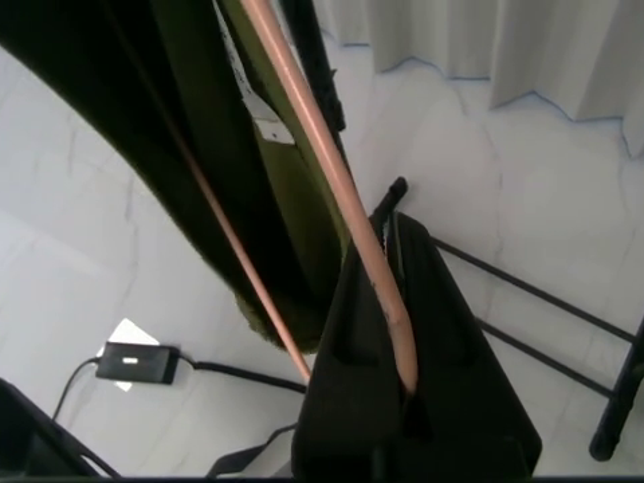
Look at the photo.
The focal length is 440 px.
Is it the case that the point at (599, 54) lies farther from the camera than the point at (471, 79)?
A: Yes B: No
B
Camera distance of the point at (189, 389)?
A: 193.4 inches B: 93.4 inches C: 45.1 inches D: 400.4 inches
C
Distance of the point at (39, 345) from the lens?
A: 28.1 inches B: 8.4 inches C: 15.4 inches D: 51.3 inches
D
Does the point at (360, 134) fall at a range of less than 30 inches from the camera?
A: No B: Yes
A
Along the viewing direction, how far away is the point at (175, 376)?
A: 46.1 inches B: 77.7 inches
A
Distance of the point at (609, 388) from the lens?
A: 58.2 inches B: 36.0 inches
B
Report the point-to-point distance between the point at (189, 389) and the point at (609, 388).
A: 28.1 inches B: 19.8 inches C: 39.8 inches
C
